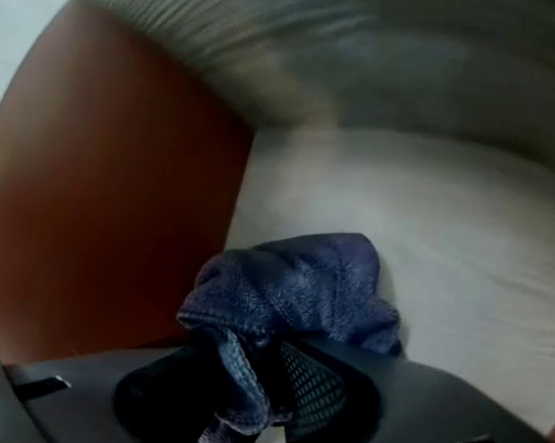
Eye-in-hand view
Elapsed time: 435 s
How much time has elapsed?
435 s
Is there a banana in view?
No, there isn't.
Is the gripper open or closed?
The gripper looks closed on the fabric it is holding.
is the camera less than 4 inches away from the point at (237, 168)
no
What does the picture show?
A gripper holds a crumpled dark blue cloth over a pale surface, with a reddish-brown panel on the left and blurry grey material at the top.
distance from camera to the crumpled dark blue cloth at pixel (294, 293)?
3.6 inches
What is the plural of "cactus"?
Cacti or cactuses
